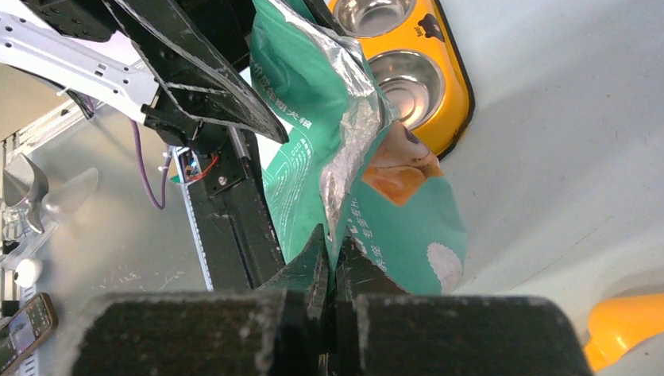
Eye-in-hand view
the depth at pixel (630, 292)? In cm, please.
Around 36.3 cm
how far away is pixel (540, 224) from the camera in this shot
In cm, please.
Around 41.2 cm
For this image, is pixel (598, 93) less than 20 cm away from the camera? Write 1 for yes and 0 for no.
0
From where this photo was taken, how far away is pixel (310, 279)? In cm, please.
Around 8.4 cm
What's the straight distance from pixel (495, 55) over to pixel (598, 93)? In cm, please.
Around 14.4 cm
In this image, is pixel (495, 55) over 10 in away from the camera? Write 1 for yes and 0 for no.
1
